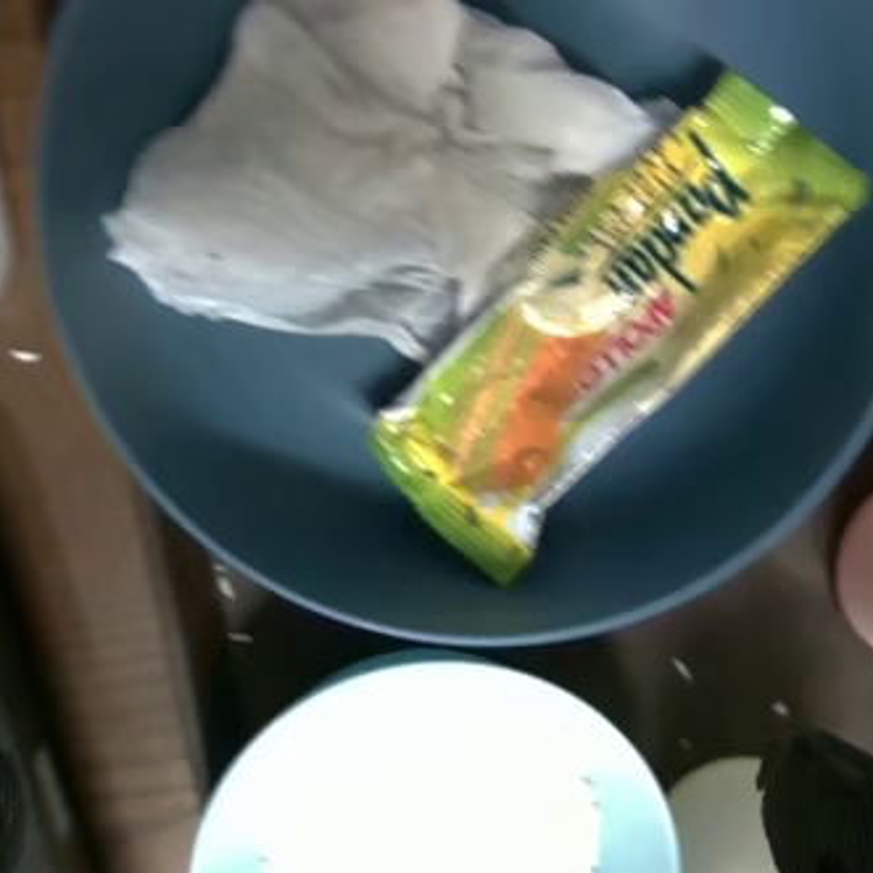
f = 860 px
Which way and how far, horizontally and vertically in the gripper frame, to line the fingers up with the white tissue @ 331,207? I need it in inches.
0.5 to the left, 1.5 up
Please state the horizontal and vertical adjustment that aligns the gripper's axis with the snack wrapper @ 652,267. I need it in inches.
2.7 to the right, 1.0 up
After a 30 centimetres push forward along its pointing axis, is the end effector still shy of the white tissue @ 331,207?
Nope
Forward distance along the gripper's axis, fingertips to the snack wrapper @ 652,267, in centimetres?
14.7
